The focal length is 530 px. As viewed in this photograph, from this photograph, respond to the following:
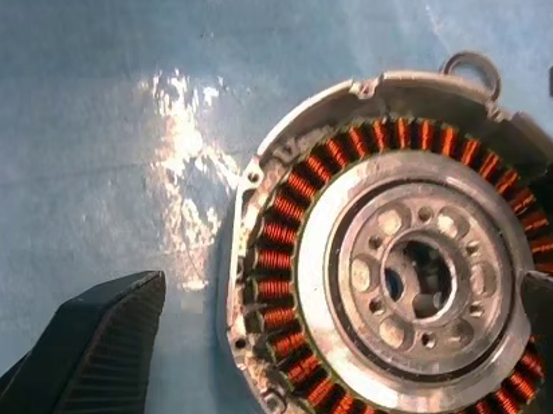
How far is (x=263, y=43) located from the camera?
159mm

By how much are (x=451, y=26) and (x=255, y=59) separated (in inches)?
2.69

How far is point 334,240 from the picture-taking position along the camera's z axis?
0.406 feet

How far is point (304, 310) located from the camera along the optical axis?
0.119 metres

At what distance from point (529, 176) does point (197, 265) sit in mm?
89

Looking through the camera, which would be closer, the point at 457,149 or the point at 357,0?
the point at 457,149

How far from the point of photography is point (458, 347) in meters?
0.122

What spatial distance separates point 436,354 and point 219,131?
0.081 m

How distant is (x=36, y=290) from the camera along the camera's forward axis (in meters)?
0.130

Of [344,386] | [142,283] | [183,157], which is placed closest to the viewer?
[142,283]

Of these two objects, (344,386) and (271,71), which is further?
(271,71)

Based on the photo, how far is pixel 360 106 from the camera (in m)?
0.132

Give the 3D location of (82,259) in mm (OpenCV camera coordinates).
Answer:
(-49, 13, 134)

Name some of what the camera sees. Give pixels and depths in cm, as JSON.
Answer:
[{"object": "motor housing", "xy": [403, 334], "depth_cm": 12.2}]

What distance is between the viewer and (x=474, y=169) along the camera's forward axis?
0.136 meters

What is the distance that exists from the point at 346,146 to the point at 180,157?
4.5cm

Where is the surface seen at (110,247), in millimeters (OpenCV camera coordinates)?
(-42, 10, 136)

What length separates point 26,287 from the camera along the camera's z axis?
0.426 ft
